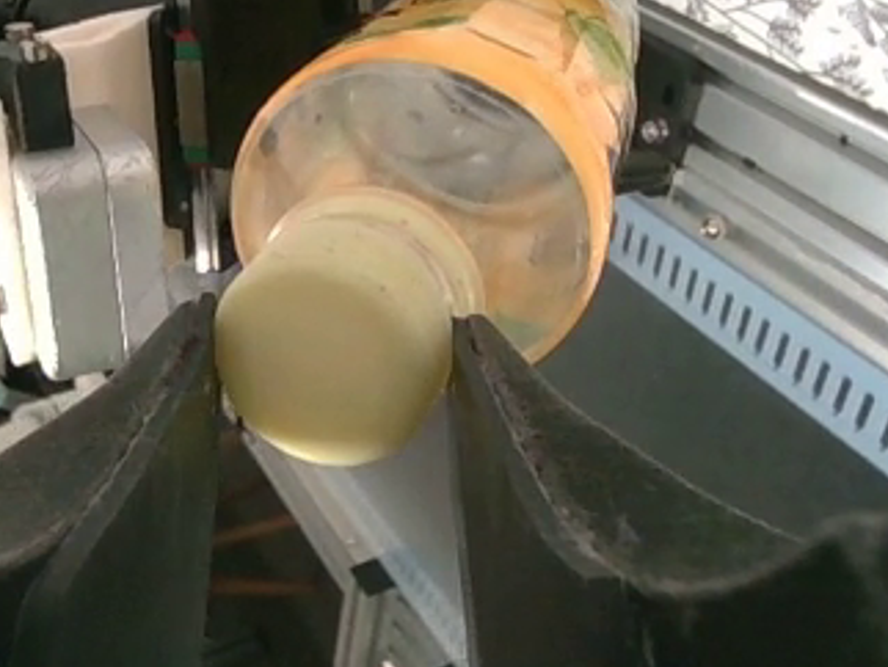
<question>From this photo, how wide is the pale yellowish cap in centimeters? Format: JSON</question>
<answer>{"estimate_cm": 3.0}</answer>
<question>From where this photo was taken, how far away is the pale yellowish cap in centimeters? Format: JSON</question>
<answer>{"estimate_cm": 13.6}</answer>
